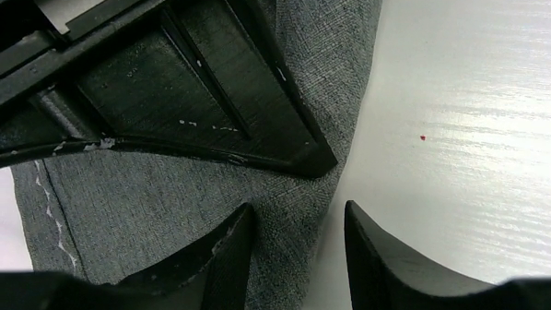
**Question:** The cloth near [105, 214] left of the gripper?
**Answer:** Yes

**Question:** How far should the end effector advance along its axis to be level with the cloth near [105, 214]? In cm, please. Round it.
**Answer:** 3 centimeters

